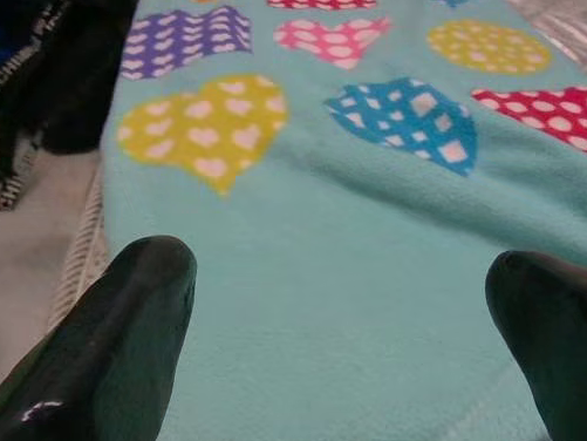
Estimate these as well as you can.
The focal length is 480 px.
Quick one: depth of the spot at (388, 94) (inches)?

16.0

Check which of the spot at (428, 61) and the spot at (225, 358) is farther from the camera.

spot at (428, 61)

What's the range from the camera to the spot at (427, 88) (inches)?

15.5

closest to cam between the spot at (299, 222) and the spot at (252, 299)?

spot at (252, 299)

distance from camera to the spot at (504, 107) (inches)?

16.5

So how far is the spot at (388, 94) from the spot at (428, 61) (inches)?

4.0

